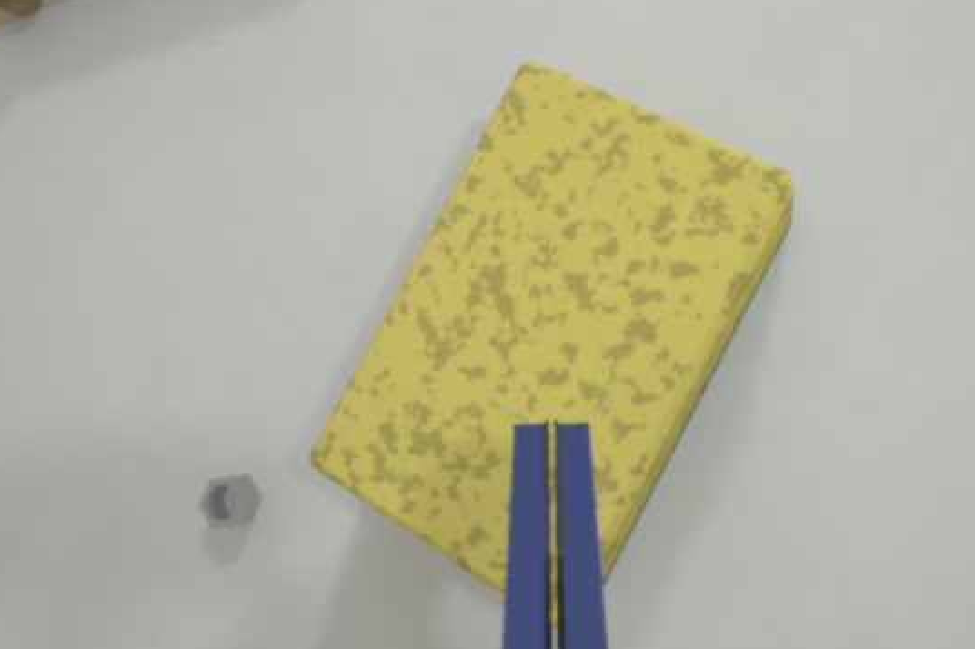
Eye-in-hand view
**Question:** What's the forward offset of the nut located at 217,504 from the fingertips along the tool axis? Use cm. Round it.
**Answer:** The nut located at 217,504: 7 centimeters.

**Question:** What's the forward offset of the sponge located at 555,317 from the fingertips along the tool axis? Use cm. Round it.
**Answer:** The sponge located at 555,317: 4 centimeters.

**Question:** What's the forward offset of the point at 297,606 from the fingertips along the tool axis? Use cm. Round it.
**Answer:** The point at 297,606: 5 centimeters.

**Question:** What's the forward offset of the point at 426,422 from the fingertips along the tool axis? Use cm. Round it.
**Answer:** The point at 426,422: 4 centimeters.

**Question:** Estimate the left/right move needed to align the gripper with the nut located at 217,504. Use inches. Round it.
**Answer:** 4 inches to the left, roughly.

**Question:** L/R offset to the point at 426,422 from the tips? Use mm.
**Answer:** Close to 27 millimeters to the left.

